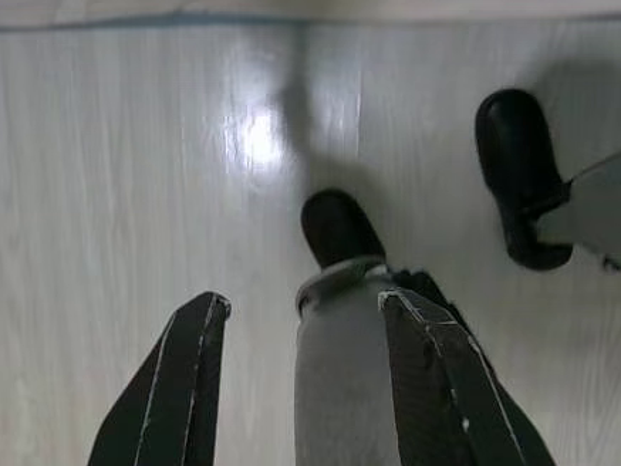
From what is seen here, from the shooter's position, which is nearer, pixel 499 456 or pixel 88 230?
pixel 499 456

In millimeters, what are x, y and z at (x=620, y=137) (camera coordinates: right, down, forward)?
(326, -101, 641)

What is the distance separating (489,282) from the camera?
0.663 meters

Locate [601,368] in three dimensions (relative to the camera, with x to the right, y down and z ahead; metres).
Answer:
(0.333, 0.156, 0.687)

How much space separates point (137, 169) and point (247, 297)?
19.0 cm

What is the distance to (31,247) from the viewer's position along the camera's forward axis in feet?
2.169

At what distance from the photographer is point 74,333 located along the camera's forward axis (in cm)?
68.2

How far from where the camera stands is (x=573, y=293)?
664 mm

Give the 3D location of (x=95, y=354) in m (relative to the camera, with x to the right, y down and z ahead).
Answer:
(-0.258, 0.146, 0.681)

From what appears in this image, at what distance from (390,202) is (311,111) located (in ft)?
0.426

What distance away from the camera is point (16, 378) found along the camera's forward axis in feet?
2.268

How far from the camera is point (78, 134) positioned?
632 millimetres

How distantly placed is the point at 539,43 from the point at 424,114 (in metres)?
0.134

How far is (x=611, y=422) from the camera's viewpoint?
2.340 feet

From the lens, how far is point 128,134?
63.2 cm

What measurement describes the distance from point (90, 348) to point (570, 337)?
1.829 feet

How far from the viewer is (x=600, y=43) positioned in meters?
0.623

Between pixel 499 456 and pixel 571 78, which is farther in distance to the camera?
pixel 571 78

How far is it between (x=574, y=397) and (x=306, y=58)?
496 millimetres

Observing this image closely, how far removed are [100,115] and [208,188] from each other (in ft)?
0.464

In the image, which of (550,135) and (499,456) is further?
(550,135)
